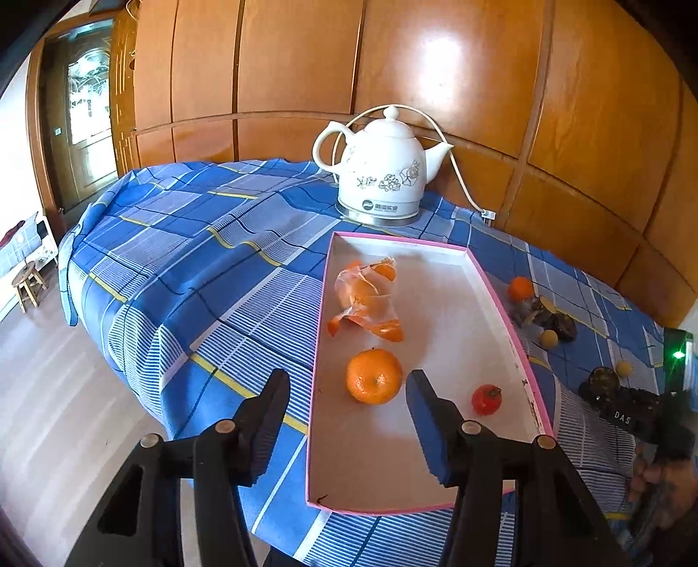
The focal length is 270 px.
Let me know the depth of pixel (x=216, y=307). Its depth is about 25.1 cm.
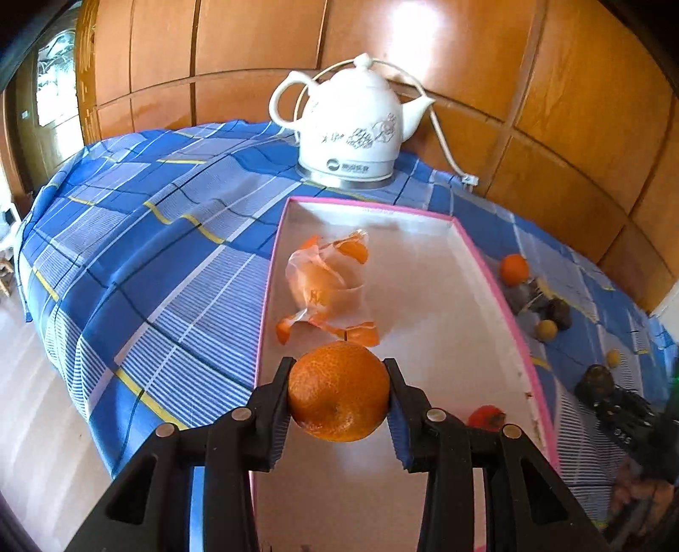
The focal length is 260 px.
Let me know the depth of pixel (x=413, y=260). Its depth is about 24.9 cm.
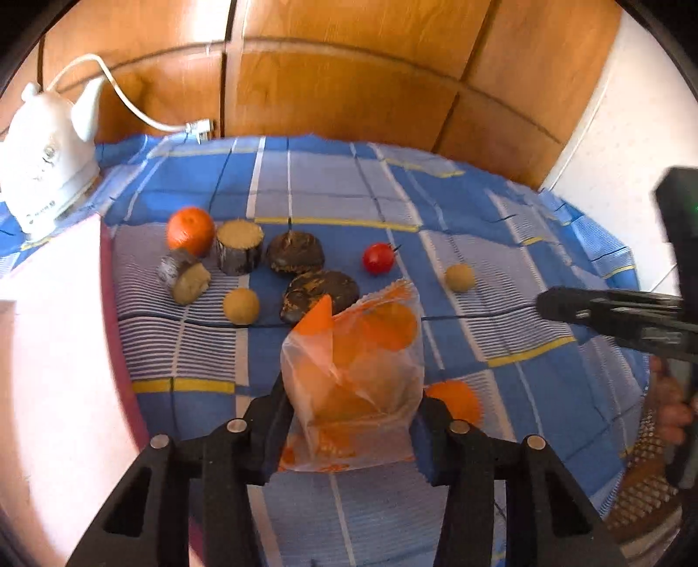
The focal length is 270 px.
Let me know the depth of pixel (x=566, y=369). Its depth is about 19.6 cm.
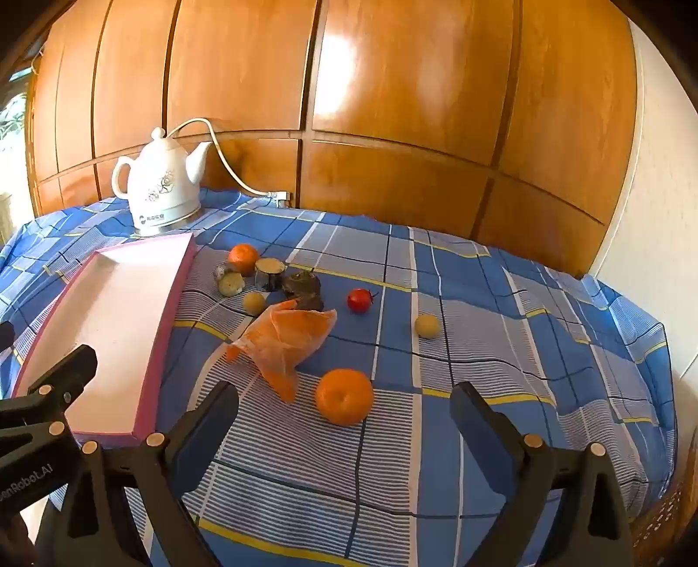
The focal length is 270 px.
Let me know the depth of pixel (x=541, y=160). Its depth is about 38.0 cm.
